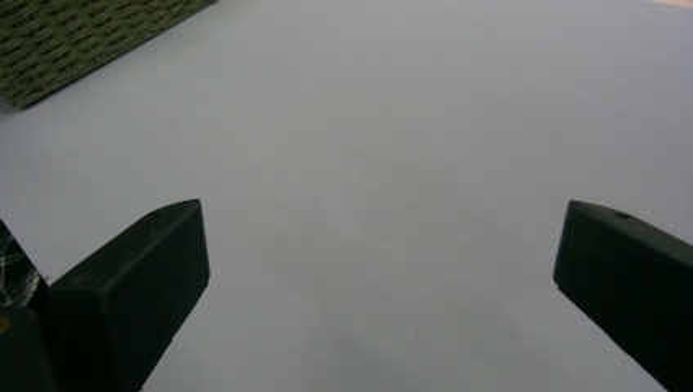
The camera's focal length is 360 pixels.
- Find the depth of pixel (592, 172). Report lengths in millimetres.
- around 231 millimeters
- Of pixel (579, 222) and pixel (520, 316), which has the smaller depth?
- pixel (579, 222)
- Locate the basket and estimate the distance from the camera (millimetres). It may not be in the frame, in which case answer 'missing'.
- (80, 41), 352 millimeters
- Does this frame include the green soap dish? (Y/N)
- N
